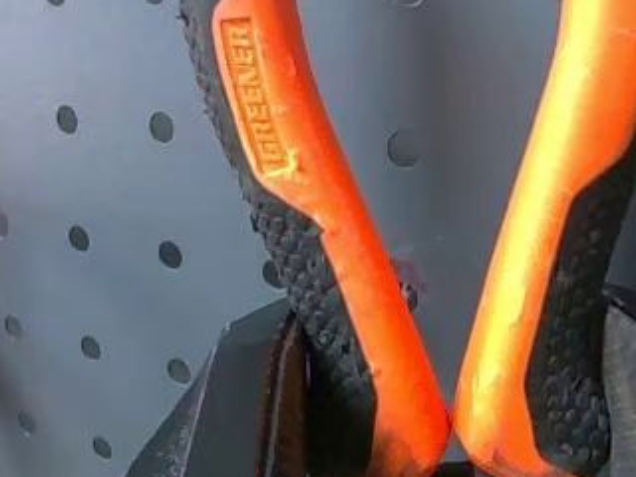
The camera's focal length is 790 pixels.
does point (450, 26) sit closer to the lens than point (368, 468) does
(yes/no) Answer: no
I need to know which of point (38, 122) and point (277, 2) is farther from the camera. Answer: point (38, 122)
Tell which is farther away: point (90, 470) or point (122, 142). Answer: point (90, 470)
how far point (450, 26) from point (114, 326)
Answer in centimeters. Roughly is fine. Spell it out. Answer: ten centimetres
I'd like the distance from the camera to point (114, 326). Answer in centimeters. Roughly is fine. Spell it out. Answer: seventeen centimetres
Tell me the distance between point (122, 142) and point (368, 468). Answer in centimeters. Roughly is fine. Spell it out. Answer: nine centimetres
